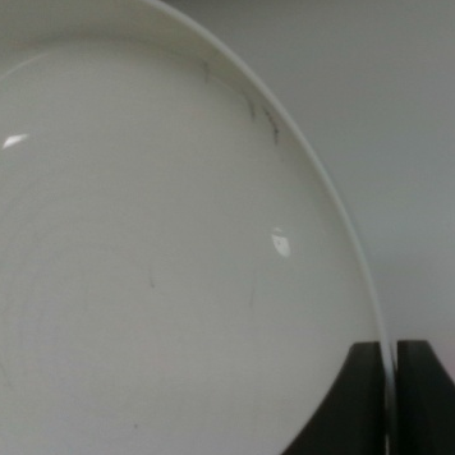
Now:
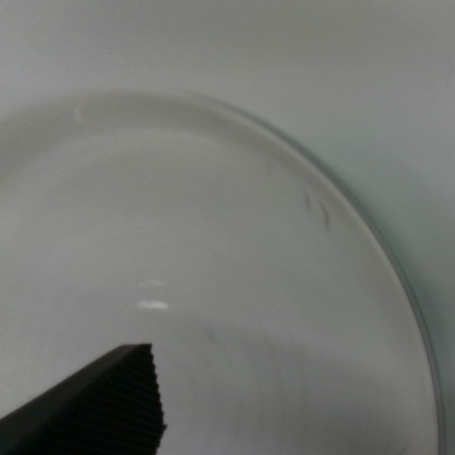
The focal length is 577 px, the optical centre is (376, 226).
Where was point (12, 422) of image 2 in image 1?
on the gripper
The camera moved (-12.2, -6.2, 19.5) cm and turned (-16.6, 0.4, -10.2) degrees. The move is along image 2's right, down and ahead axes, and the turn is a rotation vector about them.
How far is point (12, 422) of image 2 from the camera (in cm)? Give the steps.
In image 1: it moves with the camera, so can't triangulate
Depth ~ 8.2 cm
